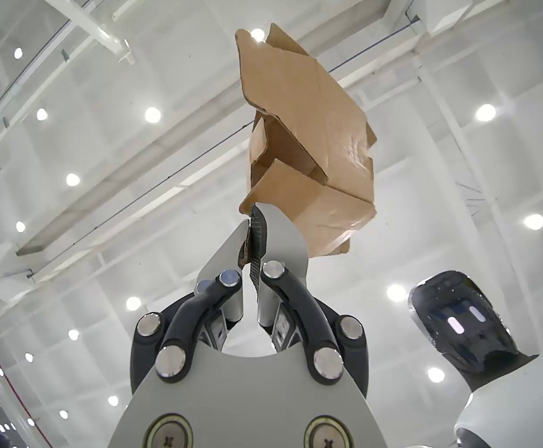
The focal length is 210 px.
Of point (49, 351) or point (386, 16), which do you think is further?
point (49, 351)

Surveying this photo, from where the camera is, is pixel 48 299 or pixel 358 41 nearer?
pixel 358 41

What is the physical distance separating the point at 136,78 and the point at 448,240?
734.4 centimetres

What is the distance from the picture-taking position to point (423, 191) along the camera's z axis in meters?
4.160

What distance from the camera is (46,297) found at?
5.972 meters

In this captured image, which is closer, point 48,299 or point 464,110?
point 464,110

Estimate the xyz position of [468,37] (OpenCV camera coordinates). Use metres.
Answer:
(3.730, -3.514, 3.557)

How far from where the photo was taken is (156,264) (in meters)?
5.270

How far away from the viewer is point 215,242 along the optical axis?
4.933m

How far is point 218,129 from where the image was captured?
14.803 feet

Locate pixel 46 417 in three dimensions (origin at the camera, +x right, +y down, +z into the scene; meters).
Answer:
(-7.421, 6.431, 5.869)

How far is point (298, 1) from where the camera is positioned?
3491 millimetres

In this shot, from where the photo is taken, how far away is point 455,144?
3898mm

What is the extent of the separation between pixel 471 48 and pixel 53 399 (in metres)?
14.090

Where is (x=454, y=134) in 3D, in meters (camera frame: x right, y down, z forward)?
(3.435, -1.671, 3.834)

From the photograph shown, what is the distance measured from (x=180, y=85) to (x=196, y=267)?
159.26 inches

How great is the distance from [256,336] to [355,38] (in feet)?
22.064

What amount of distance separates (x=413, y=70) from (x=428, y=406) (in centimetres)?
706.4

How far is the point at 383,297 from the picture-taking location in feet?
14.825

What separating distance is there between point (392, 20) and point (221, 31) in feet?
10.668

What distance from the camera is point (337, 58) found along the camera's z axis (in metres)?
4.044
